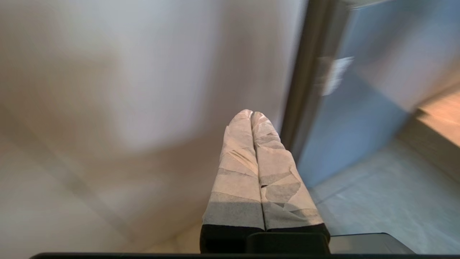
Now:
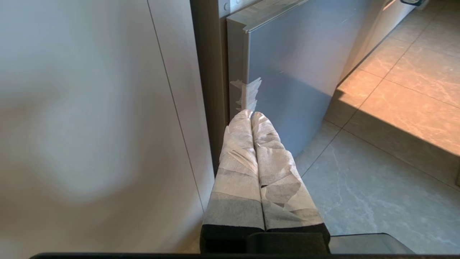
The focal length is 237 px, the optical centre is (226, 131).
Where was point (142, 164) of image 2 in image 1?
[229, 109]
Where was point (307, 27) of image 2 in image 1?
[407, 21]
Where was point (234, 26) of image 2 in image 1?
[340, 4]
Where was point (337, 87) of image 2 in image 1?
[418, 106]
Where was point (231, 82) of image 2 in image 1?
[321, 58]
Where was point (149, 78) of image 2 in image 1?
[259, 35]
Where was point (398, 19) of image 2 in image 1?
out of view
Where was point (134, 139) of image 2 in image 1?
[232, 84]
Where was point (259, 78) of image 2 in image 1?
[348, 58]
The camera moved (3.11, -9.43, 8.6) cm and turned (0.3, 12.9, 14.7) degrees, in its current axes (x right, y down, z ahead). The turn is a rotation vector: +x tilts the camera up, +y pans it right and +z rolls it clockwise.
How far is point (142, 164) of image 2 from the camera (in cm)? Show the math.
Match in image 1: (229, 109)
Lens distortion: small
Without the rotation = (229, 109) rotated by (-0.3, -12.9, -14.7) degrees = (170, 117)
Parallax in y = 117 − 164 = -47 px
Pixels from centre = 117 − 131 = -14 px
Depth = (focal length × move down − pixels from centre × move ahead) ÷ parallax = (237 × (-9.43) − (-14) × 8.6) ÷ (-47) = (-2234.91 − (-120.4)) ÷ (-47) = -2114.51 ÷ (-47) = 45.0 cm
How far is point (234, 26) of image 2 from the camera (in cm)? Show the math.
Match in image 1: (340, 4)
Lens distortion: small
Without the rotation = (340, 4) rotated by (-0.3, -12.9, -14.7) degrees = (248, -3)
Parallax in y = -3 − 26 = -29 px
Pixels from centre = -3 − 131 = -134 px
Depth = (focal length × move down − pixels from centre × move ahead) ÷ parallax = (237 × (-9.43) − (-134) × 8.6) ÷ (-29) = (-2234.91 − (-1152.4)) ÷ (-29) = -1082.51 ÷ (-29) = 37.3 cm
